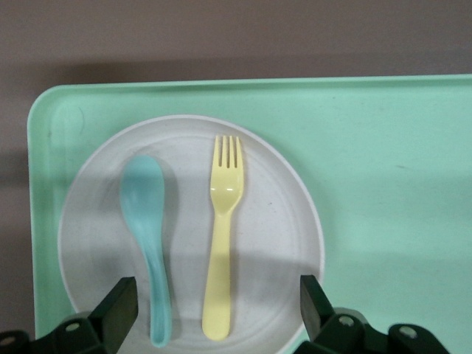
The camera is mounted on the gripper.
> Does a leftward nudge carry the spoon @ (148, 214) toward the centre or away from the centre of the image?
Away from the centre
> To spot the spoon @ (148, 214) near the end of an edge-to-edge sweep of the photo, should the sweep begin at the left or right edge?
Right
